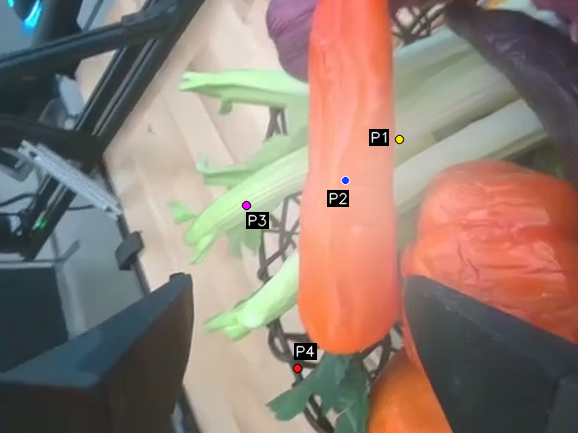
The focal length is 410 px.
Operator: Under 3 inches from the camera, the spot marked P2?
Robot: No.
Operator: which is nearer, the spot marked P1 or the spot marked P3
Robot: The nearer to the camera, of the spot marked P1 and the spot marked P3, is the spot marked P1.
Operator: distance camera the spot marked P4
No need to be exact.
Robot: The distance between the camera and the spot marked P4 comes out to 8 inches.
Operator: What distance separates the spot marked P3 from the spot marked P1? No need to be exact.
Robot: The Euclidean distance from the spot marked P3 to the spot marked P1 measures 3 inches.
